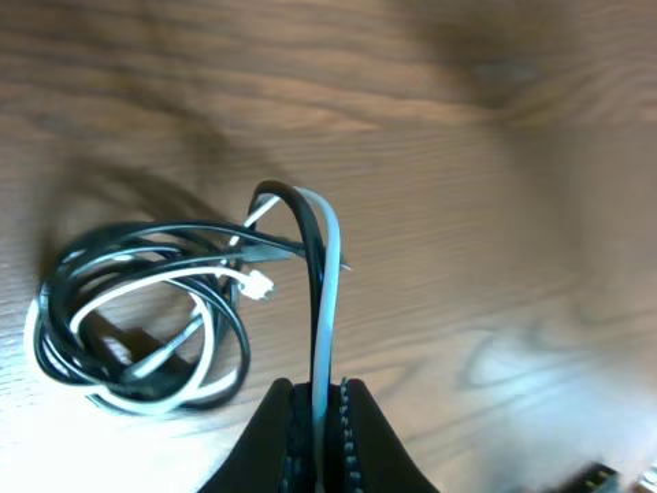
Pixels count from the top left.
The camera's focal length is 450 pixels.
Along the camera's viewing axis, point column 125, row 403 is 0.225 m out.
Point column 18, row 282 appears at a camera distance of 0.209 m.
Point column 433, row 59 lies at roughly 0.335 m from the camera.
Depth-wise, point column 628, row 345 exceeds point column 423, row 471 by 0.169 m.
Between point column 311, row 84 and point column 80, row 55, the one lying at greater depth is point column 311, row 84.
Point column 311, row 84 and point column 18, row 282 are 0.197 m apart.
